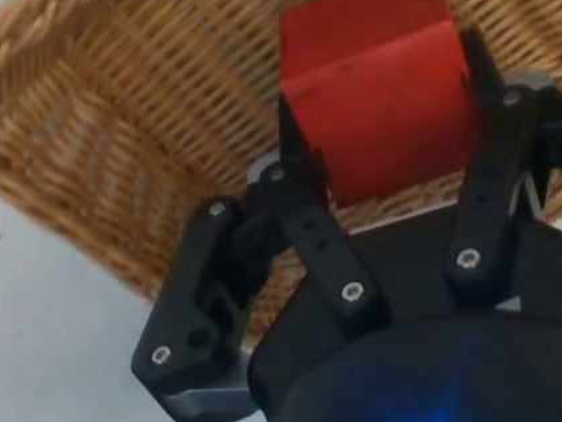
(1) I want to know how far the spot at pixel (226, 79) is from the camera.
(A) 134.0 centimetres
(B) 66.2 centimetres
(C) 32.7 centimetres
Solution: (C)
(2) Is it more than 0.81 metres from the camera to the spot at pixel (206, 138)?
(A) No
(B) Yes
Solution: (A)
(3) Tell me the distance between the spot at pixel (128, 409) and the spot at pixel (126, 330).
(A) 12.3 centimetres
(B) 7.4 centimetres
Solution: (B)
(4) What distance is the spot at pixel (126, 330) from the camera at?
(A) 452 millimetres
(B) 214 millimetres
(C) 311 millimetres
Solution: (A)
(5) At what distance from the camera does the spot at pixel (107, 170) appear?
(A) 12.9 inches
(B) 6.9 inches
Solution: (A)
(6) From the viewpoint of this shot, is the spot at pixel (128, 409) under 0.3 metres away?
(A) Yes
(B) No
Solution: (B)
